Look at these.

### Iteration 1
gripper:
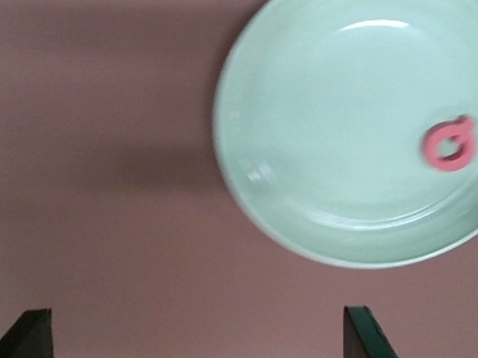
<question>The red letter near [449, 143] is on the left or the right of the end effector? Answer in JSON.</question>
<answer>{"answer": "right"}</answer>

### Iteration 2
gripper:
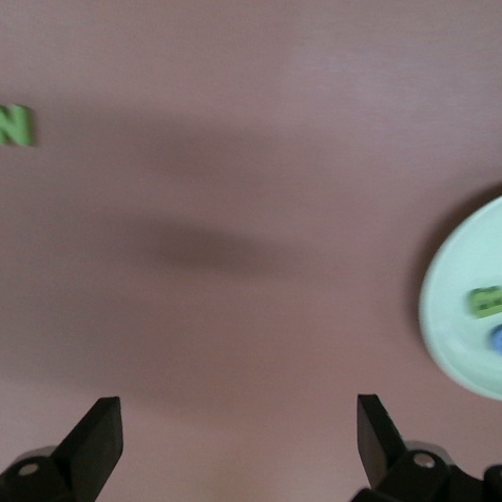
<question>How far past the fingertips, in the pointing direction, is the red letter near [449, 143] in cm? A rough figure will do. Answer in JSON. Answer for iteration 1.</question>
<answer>{"answer_cm": 16}</answer>
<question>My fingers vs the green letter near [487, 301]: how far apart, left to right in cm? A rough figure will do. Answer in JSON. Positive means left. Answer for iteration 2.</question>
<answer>{"left_cm": -21}</answer>
